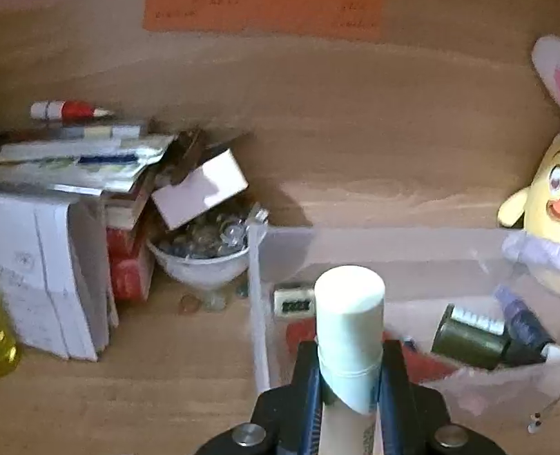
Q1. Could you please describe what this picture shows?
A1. A gripper is holding a pale cylindrical object in front of a clear plastic bin of assorted items on a wooden surface, with a stack of books and papers and a white bowl to the left and a yellow plush-looking figure to the right.

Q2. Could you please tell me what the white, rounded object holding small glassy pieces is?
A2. It is a small white bowl.

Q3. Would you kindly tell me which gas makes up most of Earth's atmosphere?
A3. Nitrogen

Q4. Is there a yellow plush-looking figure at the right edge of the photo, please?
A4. Yes, part of a yellow plush-looking figure is visible at the right edge.

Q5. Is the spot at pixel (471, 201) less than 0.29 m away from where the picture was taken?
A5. no

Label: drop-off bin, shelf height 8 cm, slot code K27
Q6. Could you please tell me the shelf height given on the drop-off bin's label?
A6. 8 cm

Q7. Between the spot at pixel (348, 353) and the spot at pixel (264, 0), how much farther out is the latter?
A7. About 0.227 m.

